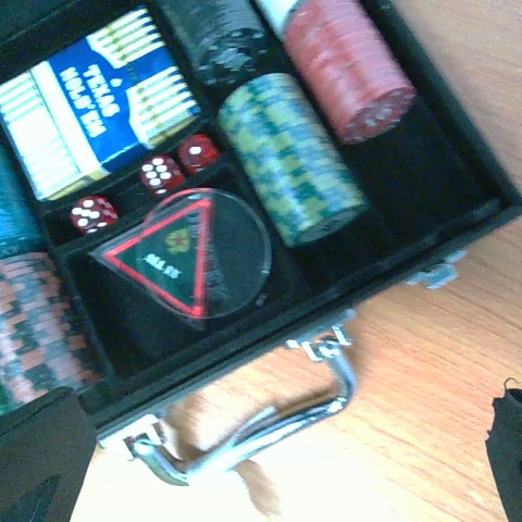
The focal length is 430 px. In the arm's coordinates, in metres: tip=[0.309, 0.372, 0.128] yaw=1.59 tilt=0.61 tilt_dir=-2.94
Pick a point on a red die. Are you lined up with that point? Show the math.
Red die: at (92, 214)
Spot straight below the gripper: (318, 364)
Offset right in the image ≈ -0.111 m
Offset up in the image ≈ 0.073 m
Image right, in the arm's axes = (cos(yaw), sin(yaw)) = (cos(1.59), sin(1.59)) = (-0.019, 1.000)
Image up, in the arm's axes = (-sin(yaw), cos(yaw)) = (-1.000, -0.019)
Move = offset right × image right + offset up × image up = -0.111 × (-0.019, 1.000) + 0.073 × (-1.000, -0.019) = (-0.071, -0.112) m
Goal = tip + move = (0.309, 0.372) + (-0.071, -0.112) = (0.238, 0.260) m
Distance to move = √((-0.071)² + (-0.112)²) = 0.133 m
Lined up (within 0.02 m)? 0.133 ≥ 0.02, so no
